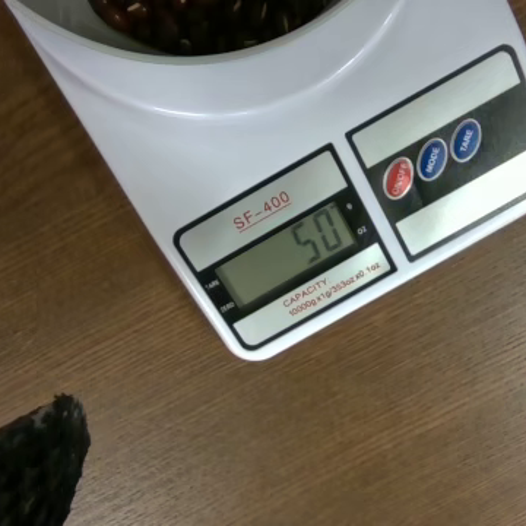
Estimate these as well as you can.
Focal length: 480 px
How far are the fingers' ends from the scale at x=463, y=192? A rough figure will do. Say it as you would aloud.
twelve centimetres

